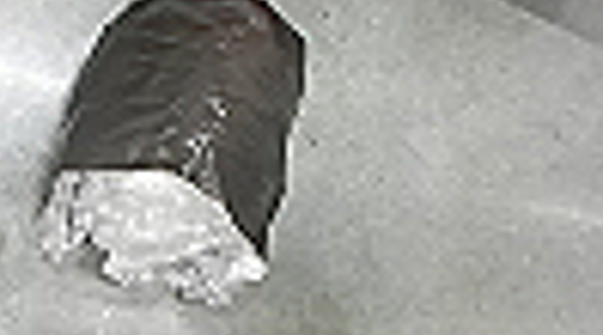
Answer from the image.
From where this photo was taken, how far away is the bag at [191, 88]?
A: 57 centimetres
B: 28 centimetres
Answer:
A
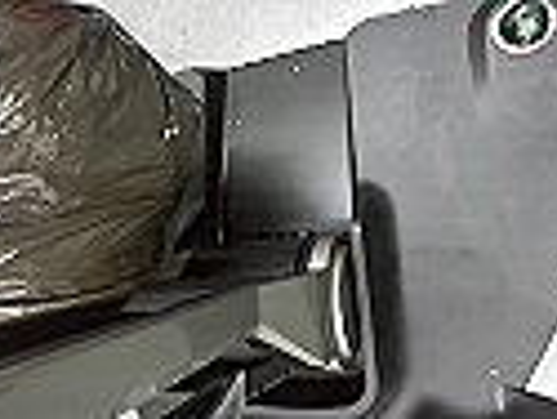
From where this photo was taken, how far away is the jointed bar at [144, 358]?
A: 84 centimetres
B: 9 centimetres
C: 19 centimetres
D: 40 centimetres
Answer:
C
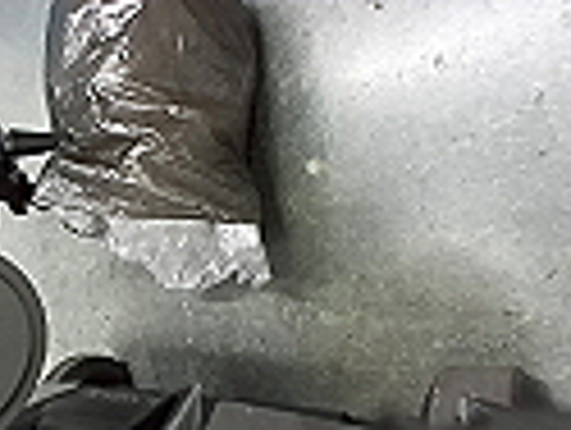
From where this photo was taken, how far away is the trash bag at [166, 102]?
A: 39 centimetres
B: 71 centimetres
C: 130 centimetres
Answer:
A
